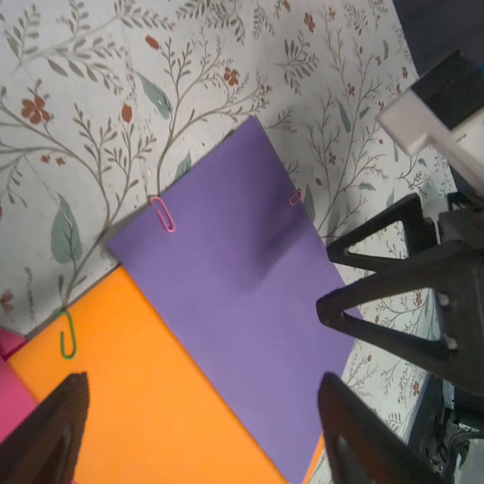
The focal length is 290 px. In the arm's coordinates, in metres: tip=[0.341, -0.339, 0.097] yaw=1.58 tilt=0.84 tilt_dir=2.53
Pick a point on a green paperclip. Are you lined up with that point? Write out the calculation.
Green paperclip: pixel (68, 336)
Going straight down, the gripper lands at: (121, 344)
Offset right in the picture ≈ -0.027 m
Offset up in the picture ≈ 0.006 m
Picture right, in the arm's axes = (cos(yaw), sin(yaw)) = (cos(1.58), sin(1.58)) = (-0.009, 1.000)
Picture up, in the arm's axes = (-sin(yaw), cos(yaw)) = (-1.000, -0.009)
Move = offset right × picture right + offset up × picture up = -0.027 × (-0.009, 1.000) + 0.006 × (-1.000, -0.009) = (-0.006, -0.027) m
Goal = tip + move = (0.341, -0.339) + (-0.006, -0.027) = (0.335, -0.366) m
Distance to move = √((-0.006)² + (-0.027)²) = 0.028 m
Lined up (within 0.02 m)? 0.028 ≥ 0.02, so no
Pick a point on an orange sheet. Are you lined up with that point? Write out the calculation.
Orange sheet: pixel (144, 391)
Going straight down, the gripper lands at: (121, 344)
Offset right in the picture ≈ 0.014 m
Offset up in the picture ≈ -0.024 m
Picture right, in the arm's axes = (cos(yaw), sin(yaw)) = (cos(1.58), sin(1.58)) = (-0.009, 1.000)
Picture up, in the arm's axes = (-sin(yaw), cos(yaw)) = (-1.000, -0.009)
Move = offset right × picture right + offset up × picture up = 0.014 × (-0.009, 1.000) + (-0.024) × (-1.000, -0.009) = (0.024, 0.014) m
Goal = tip + move = (0.341, -0.339) + (0.024, 0.014) = (0.365, -0.325) m
Distance to move = √(0.024² + 0.014²) = 0.028 m
Lined up (within 0.02 m)? 0.028 ≥ 0.02, so no
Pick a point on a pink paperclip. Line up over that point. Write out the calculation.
Pink paperclip: pixel (162, 217)
Going straight down, the gripper lands at: (121, 344)
Offset right in the picture ≈ 0.022 m
Offset up in the picture ≈ 0.067 m
Picture right, in the arm's axes = (cos(yaw), sin(yaw)) = (cos(1.58), sin(1.58)) = (-0.009, 1.000)
Picture up, in the arm's axes = (-sin(yaw), cos(yaw)) = (-1.000, -0.009)
Move = offset right × picture right + offset up × picture up = 0.022 × (-0.009, 1.000) + 0.067 × (-1.000, -0.009) = (-0.067, 0.021) m
Goal = tip + move = (0.341, -0.339) + (-0.067, 0.021) = (0.274, -0.318) m
Distance to move = √((-0.067)² + 0.021²) = 0.070 m
Lined up to begin with (within 0.02 m)? 0.070 ≥ 0.02, so no
